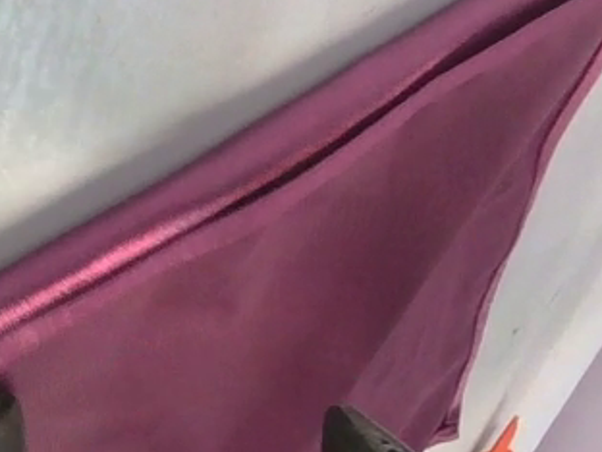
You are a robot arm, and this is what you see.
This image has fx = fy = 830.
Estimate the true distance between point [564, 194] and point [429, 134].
0.200 meters.
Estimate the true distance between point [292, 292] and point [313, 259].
0.009 meters.
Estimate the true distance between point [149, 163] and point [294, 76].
0.039 meters.
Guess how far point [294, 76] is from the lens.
0.169 meters.
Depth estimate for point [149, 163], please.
0.145 meters.
